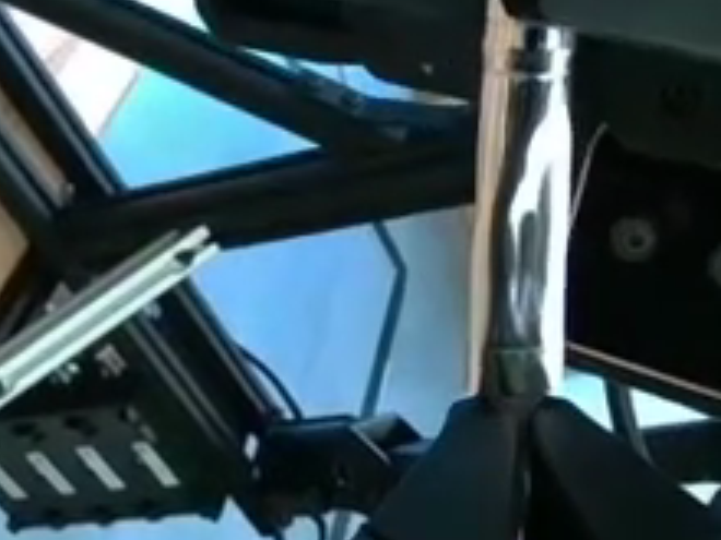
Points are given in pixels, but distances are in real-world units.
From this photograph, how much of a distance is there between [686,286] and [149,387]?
21.60 inches

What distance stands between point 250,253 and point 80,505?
175.8 centimetres

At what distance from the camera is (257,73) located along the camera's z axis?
50.4 cm

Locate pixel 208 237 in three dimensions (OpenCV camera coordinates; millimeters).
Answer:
(-81, -18, 574)

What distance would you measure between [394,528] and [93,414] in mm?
652

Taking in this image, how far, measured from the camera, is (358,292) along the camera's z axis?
3018mm

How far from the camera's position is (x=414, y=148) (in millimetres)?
505

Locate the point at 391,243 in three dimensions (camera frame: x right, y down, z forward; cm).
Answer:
(10.1, -8.2, 331.0)

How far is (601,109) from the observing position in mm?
172

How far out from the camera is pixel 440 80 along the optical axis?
162mm

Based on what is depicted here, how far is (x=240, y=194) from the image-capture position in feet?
1.831

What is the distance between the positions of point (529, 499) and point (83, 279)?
537mm

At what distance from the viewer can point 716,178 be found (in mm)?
170

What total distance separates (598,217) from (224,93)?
0.354 metres

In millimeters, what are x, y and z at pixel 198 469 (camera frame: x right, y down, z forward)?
(-108, 135, 723)

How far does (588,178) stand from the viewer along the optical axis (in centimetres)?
17.8

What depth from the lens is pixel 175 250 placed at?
1.865 ft
